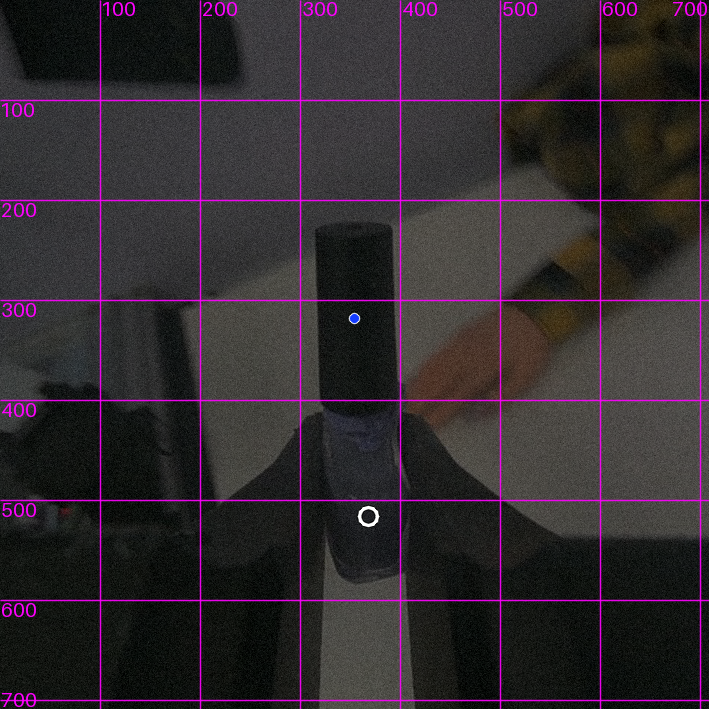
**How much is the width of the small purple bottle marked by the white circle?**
1.6 centimetres

